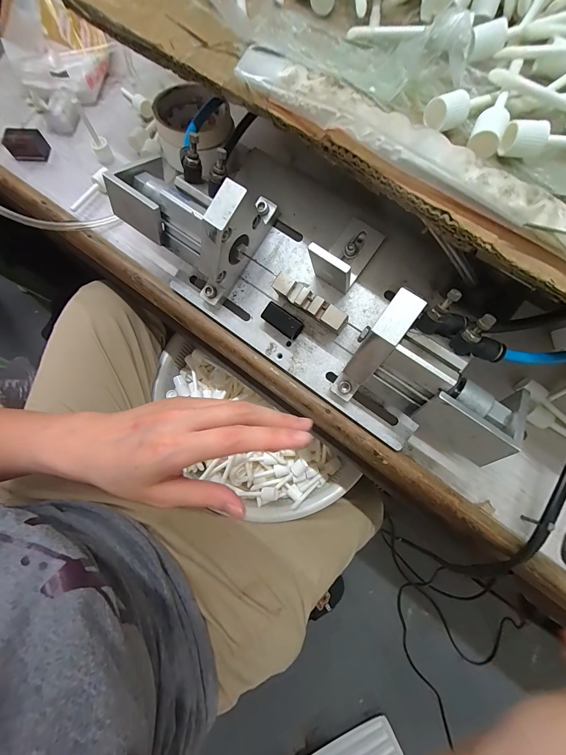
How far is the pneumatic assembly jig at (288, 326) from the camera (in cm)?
26.8
